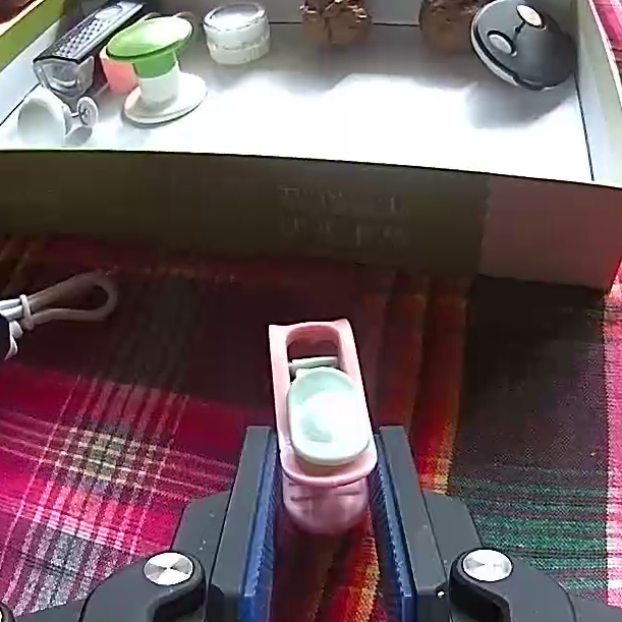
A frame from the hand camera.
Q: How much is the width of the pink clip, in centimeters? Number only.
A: 1.7
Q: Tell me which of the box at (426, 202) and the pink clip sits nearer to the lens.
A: pink clip
